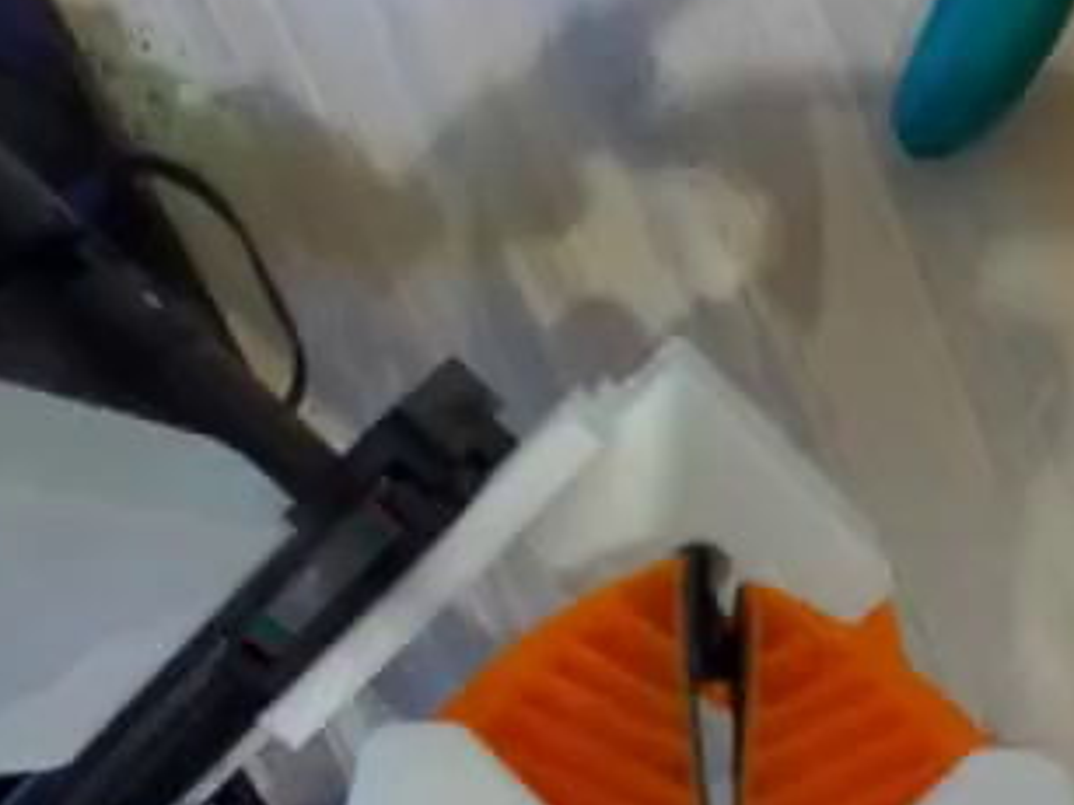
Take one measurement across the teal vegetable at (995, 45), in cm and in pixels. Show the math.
Physical size: about 3.0 cm
Edge pixels: (928, 15), (1039, 66)
Apparent size = sqrt((1039 - 928)^2 + (66 - 15)^2) = 122 px
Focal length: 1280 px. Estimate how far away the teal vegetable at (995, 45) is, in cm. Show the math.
Depth = focal length * physical size / apparent size = 1280 * 3.0 / 122 = 31.5 cm
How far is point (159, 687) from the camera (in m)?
0.199
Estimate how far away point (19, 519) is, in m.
0.154
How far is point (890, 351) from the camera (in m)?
0.371
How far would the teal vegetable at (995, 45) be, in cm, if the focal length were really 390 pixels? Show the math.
Depth = focal length * physical size / apparent size = 390 * 3.0 / 122 = 9.6 cm
